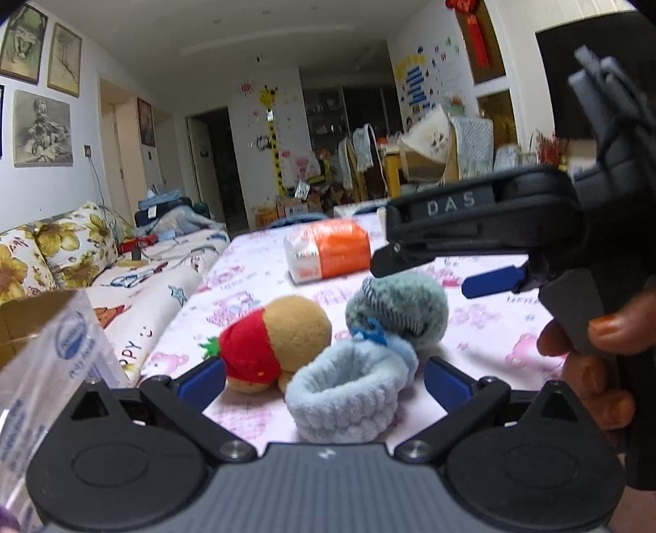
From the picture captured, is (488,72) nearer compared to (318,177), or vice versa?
(488,72)

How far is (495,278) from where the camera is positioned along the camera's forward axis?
165 mm

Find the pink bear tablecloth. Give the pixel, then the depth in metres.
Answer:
(254, 279), 0.425 metres

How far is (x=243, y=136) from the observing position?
120.58 inches

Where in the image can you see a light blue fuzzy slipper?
(349, 394)

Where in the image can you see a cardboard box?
(25, 316)

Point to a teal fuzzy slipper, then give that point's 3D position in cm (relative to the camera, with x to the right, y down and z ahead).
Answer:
(398,308), at (4.0, 1.1, 16.7)

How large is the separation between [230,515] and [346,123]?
4264mm

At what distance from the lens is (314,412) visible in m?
0.131

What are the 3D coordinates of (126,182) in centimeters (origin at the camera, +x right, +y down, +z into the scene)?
(-161.3, -85.3, 198.6)

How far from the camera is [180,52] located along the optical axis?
70.23 inches

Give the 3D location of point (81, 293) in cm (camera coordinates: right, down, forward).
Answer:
(-15.5, 0.4, 14.9)

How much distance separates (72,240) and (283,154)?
2756mm

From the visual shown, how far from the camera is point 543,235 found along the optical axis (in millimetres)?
82

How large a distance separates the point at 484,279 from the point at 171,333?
11.80 inches

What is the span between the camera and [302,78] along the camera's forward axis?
10.503 ft

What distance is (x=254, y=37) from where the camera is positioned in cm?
191.5

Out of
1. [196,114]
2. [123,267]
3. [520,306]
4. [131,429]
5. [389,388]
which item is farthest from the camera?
[196,114]

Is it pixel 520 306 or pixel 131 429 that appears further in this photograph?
pixel 520 306

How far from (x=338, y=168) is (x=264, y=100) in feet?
3.884

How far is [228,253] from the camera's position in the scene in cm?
61.7

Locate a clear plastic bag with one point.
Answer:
(53, 369)
